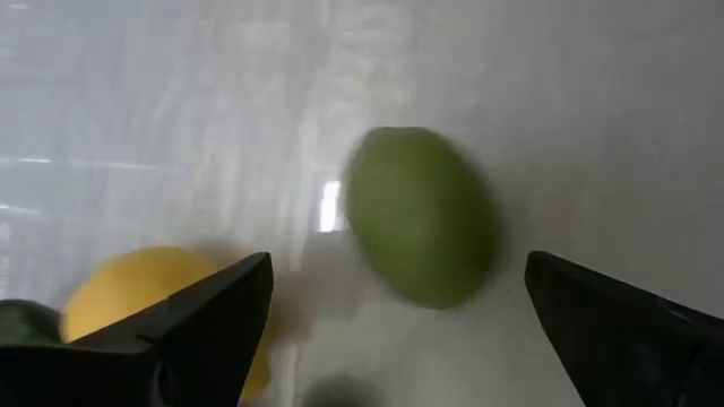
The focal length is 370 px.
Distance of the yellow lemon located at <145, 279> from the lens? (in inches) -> The camera is 4.7 inches from the yellow lemon located at <145, 279>.
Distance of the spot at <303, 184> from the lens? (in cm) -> Its depth is about 14.9 centimeters.
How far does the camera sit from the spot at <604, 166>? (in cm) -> The depth is 13.3 centimeters.
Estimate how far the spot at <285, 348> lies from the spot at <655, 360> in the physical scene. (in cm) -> That's roughly 12.2 centimeters.
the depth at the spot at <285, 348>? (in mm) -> 148 millimeters, roughly.
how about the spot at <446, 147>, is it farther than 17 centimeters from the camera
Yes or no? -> No
